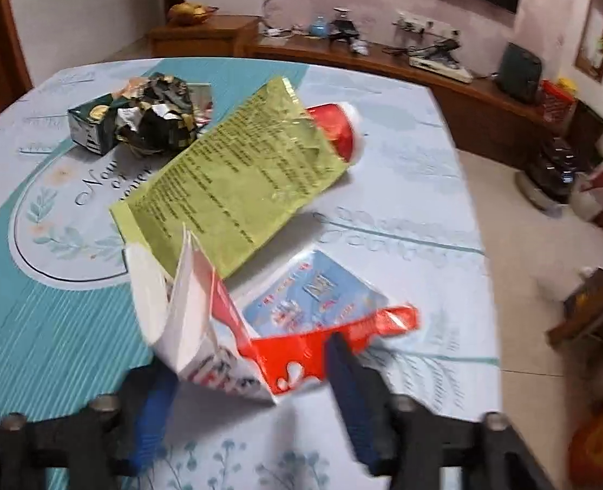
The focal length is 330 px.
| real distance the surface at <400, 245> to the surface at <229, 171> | 12.2 centimeters |
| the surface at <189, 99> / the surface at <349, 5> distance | 175.1 centimeters |
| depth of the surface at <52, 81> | 40.7 centimeters |
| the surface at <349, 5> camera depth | 146.6 centimeters |
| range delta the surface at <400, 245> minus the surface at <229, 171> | 2.9 centimeters |
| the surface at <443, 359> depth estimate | 16.8 centimeters |
